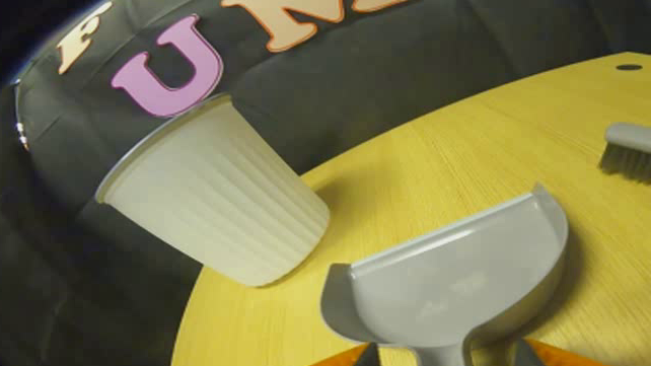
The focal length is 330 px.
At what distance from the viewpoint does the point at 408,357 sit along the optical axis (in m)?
0.186

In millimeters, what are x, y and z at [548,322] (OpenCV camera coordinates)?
(128, 94, 141)

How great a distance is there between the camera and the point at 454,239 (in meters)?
0.259

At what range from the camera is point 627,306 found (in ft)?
0.361

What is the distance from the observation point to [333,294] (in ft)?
0.861

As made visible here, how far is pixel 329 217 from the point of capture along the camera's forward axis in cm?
42.9

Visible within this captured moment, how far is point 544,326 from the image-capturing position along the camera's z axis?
0.460ft

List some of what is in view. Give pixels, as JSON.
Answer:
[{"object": "dustpan", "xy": [450, 278]}, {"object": "white ribbed garbage bin", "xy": [217, 192]}]

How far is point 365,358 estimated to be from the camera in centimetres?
11.8

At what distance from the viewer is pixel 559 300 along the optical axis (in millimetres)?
148

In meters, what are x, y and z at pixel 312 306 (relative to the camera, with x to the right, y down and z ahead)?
(-0.019, 0.140, 0.312)
